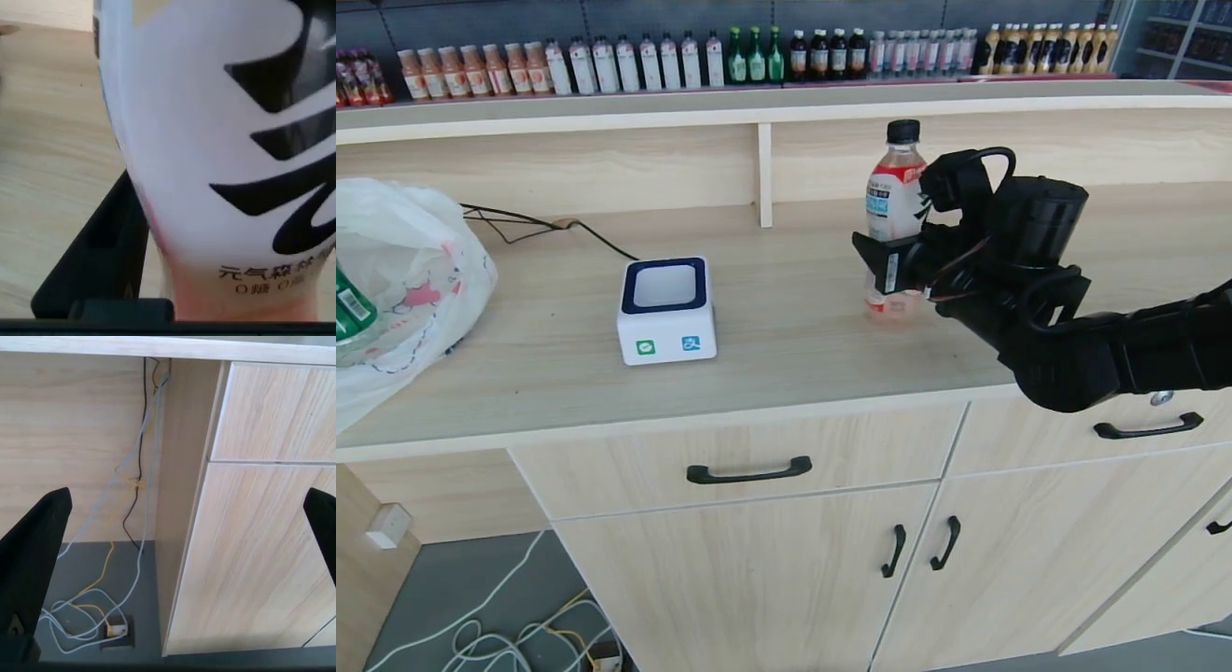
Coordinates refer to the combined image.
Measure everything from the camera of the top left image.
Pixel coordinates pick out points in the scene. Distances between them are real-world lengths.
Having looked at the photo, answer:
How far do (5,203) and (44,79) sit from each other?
0.195 meters

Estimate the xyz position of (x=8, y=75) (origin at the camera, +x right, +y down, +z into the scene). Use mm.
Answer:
(-184, -109, 390)

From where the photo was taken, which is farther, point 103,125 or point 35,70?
point 35,70

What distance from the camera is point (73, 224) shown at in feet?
0.689

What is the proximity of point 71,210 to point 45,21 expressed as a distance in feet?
1.369

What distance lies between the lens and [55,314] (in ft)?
0.219

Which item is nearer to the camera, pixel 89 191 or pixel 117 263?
pixel 117 263

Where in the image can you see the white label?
(263, 140)

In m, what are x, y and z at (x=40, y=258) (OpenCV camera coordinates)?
(-0.074, 0.053, 0.194)

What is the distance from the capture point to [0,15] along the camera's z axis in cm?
54.7

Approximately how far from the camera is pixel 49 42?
46.5 centimetres

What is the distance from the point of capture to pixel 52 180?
0.797ft

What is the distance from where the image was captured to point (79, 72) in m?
0.381

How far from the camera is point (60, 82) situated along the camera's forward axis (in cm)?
36.6

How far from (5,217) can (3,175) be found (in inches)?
1.84

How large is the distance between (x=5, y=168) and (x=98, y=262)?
0.705ft

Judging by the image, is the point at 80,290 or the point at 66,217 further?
the point at 66,217

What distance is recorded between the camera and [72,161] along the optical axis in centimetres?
25.7
